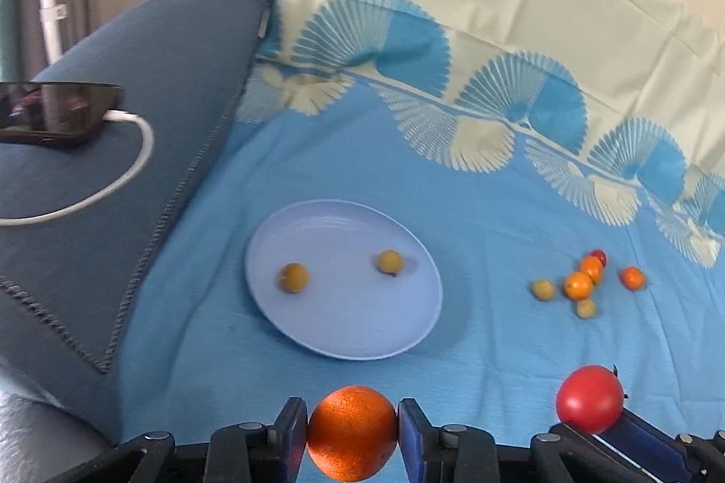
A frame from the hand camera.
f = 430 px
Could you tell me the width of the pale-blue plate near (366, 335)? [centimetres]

19.5

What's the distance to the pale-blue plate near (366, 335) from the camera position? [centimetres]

39.7

